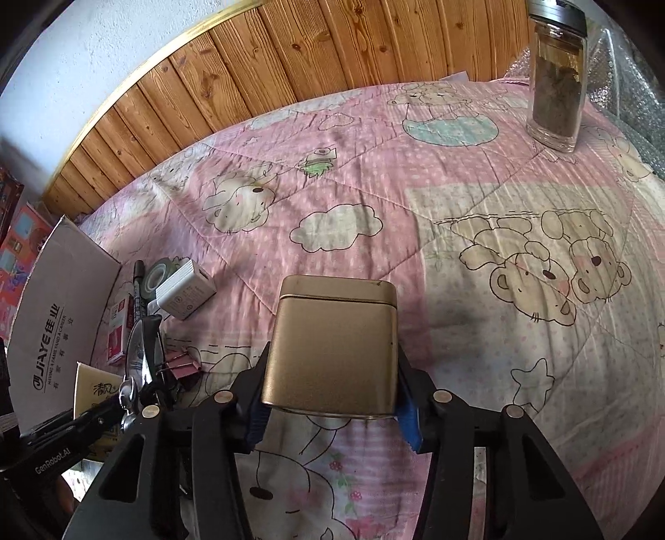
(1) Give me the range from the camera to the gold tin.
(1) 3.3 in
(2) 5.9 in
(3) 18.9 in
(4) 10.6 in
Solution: (1) 3.3 in
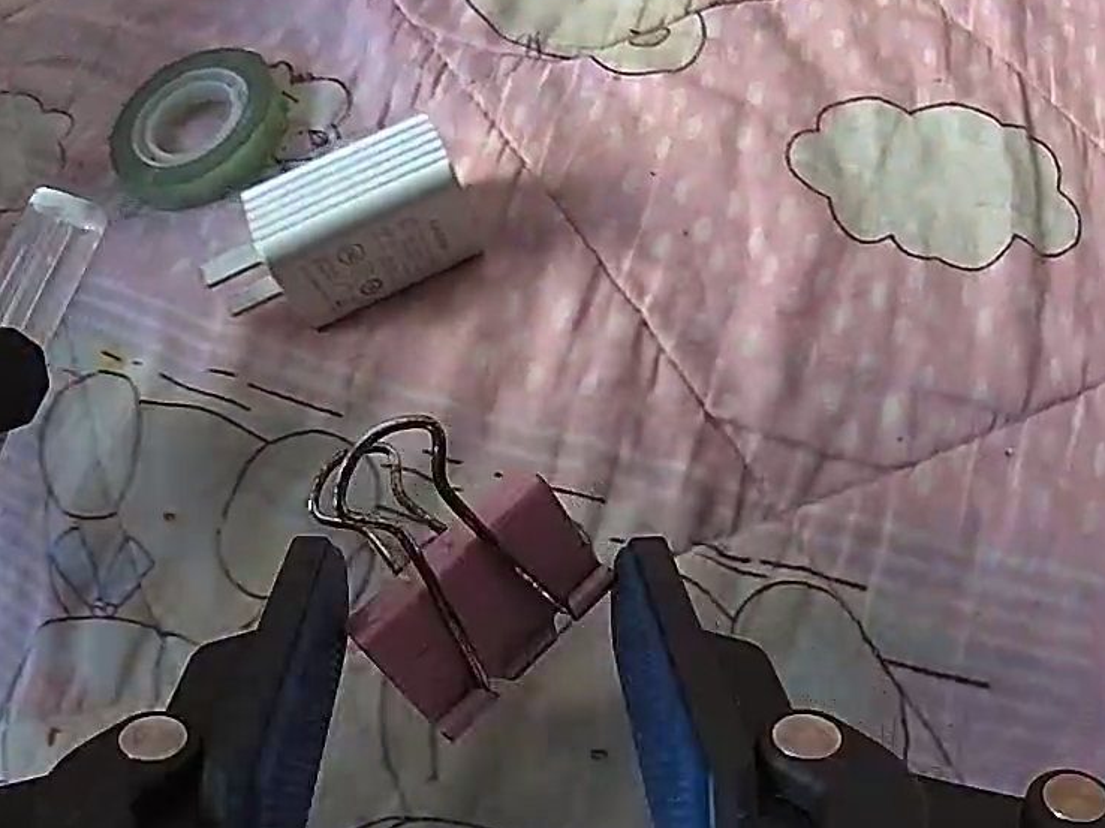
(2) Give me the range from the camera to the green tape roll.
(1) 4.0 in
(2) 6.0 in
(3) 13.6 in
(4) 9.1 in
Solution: (4) 9.1 in
